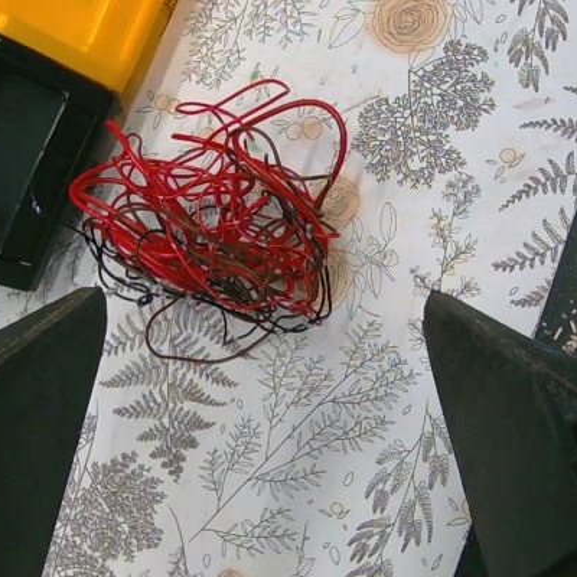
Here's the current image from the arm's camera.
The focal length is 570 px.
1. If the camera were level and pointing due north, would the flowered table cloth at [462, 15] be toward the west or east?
East.
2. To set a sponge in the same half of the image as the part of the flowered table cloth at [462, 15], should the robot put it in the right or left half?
Right.
